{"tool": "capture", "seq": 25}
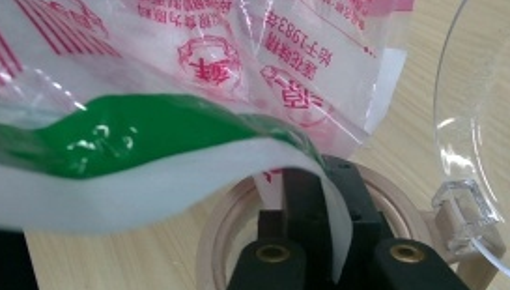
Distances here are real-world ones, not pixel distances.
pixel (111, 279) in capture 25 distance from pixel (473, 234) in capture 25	20.1 centimetres
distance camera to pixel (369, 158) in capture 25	26.4 centimetres
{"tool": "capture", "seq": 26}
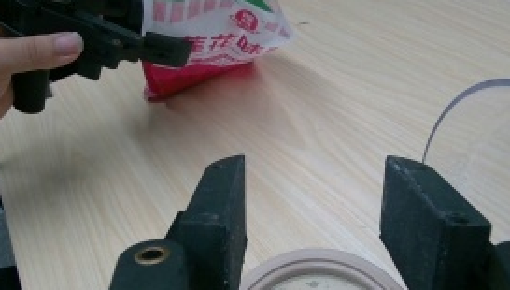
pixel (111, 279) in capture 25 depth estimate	24.1 centimetres
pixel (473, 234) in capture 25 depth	11.8 centimetres
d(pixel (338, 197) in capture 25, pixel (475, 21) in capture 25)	6.9 centimetres
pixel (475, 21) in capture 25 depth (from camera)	11.2 centimetres
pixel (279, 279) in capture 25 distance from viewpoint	6.5 centimetres
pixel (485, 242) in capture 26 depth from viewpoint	6.8 centimetres
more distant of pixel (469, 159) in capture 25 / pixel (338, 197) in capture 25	Pixel (469, 159) in capture 25
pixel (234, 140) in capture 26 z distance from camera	37.3 centimetres
